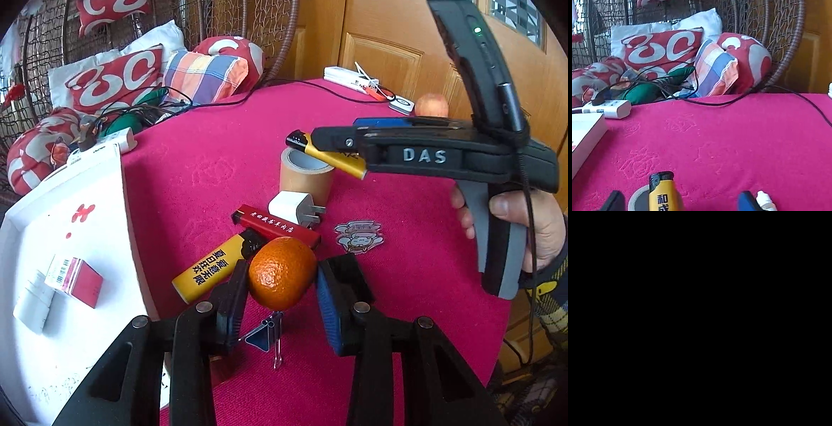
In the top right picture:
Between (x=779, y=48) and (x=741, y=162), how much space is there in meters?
0.404

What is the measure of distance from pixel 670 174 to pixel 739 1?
0.841 meters

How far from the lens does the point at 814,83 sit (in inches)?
21.60

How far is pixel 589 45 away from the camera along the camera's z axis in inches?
29.43

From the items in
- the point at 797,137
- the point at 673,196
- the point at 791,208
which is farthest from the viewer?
the point at 797,137

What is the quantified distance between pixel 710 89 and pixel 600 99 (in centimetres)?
27.0

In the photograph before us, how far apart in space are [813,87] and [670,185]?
0.613 meters

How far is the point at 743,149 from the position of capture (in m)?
0.263

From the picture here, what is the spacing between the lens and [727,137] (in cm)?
29.4

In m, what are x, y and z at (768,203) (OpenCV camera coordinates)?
(0.073, 0.097, 0.158)

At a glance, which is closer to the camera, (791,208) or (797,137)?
(791,208)

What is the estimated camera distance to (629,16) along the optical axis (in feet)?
2.926

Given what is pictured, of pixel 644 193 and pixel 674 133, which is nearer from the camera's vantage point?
pixel 644 193

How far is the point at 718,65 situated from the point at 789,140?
0.851 ft

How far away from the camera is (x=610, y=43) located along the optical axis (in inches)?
32.81

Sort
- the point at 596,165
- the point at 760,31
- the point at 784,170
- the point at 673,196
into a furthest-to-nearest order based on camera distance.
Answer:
the point at 760,31 > the point at 596,165 > the point at 784,170 > the point at 673,196

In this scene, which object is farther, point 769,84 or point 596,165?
point 769,84

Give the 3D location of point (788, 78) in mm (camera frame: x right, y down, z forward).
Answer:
(375, -134, 721)

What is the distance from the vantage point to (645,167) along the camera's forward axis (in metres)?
0.240

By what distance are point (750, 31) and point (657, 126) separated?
1.929 feet

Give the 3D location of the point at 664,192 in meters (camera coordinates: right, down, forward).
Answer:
(-0.030, 0.071, 0.134)

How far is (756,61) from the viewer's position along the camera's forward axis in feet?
1.360

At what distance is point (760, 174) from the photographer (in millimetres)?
216
